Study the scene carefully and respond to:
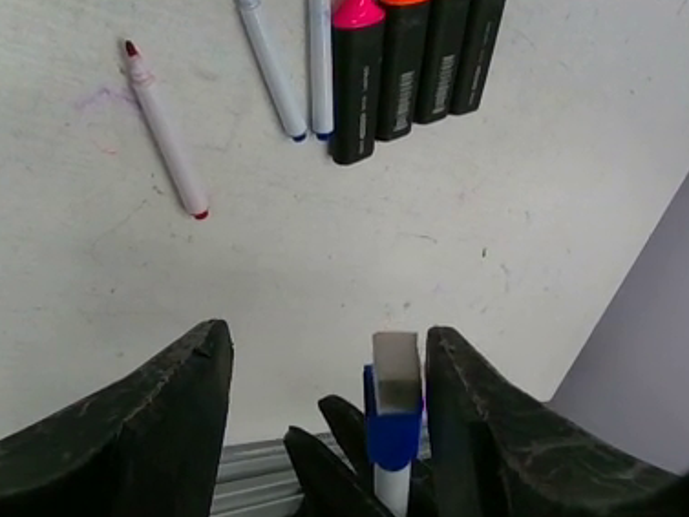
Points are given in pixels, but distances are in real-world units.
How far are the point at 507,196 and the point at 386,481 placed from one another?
13.54 inches

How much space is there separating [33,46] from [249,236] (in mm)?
142

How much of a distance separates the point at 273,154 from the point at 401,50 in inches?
3.06

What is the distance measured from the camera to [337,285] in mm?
426

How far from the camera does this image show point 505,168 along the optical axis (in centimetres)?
47.6

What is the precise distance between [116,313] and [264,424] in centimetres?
15.5

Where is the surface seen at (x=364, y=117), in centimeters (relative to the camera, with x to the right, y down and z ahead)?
(1.0, -6.8, 34.8)

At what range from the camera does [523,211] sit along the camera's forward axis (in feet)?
1.71

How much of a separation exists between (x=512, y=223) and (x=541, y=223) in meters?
0.04

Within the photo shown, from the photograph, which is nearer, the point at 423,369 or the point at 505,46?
the point at 423,369

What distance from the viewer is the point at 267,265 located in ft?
1.24

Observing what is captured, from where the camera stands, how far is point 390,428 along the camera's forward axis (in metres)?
0.15

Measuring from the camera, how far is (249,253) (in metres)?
0.36

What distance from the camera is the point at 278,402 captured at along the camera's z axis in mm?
450

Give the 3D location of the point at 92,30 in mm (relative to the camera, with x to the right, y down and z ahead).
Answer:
(-91, -82, 257)

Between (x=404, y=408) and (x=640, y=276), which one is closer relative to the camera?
(x=404, y=408)

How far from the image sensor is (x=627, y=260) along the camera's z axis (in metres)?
0.70

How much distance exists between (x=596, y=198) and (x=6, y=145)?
46.4 centimetres

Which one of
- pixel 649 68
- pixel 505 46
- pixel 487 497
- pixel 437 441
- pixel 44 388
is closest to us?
pixel 487 497

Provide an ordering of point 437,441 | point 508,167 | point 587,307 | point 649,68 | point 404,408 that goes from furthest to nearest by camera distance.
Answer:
point 587,307 > point 649,68 > point 508,167 > point 404,408 > point 437,441

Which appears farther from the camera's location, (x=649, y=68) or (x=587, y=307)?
(x=587, y=307)

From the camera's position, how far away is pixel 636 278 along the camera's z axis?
0.75m

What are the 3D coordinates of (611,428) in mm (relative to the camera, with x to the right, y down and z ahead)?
(287, 182, 765)
